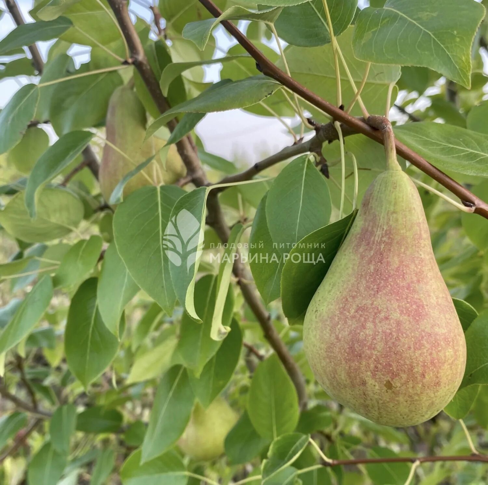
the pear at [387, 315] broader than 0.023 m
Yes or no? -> yes
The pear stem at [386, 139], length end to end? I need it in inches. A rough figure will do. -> 1 in
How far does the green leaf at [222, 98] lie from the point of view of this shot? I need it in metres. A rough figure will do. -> 0.27 m
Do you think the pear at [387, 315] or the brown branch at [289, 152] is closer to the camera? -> the pear
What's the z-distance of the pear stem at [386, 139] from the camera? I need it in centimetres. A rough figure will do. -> 26 cm
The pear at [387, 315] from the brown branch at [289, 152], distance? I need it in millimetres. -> 103 mm
